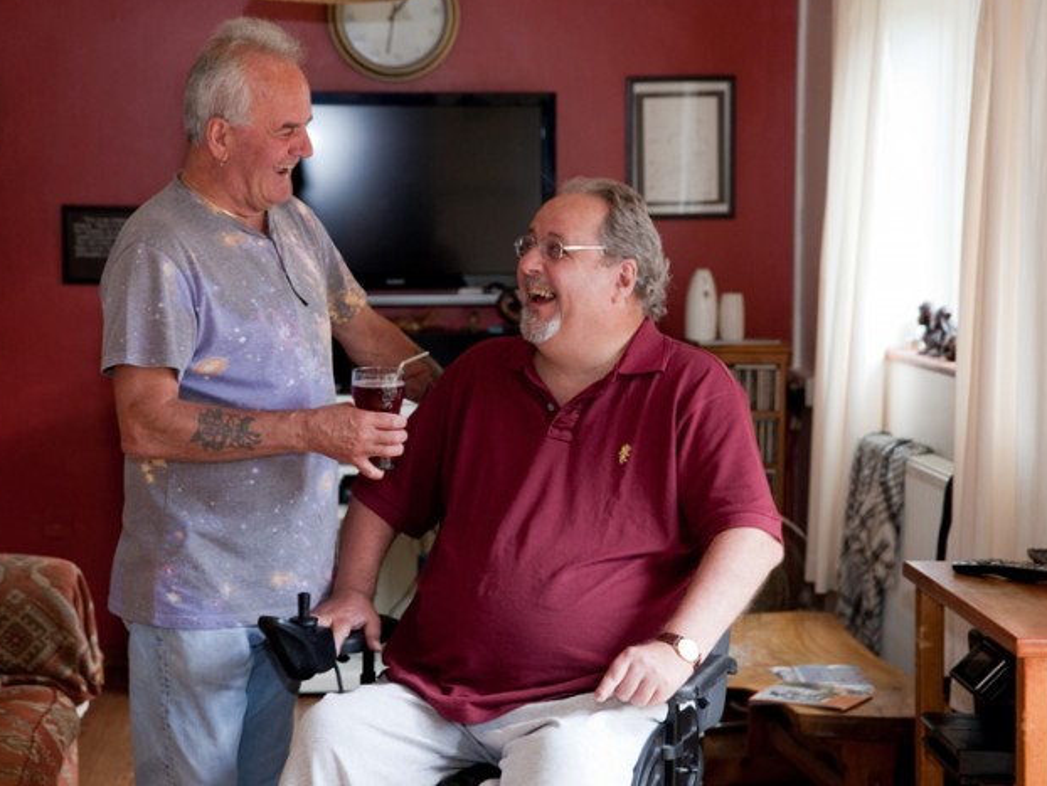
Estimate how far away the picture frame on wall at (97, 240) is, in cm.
492.6
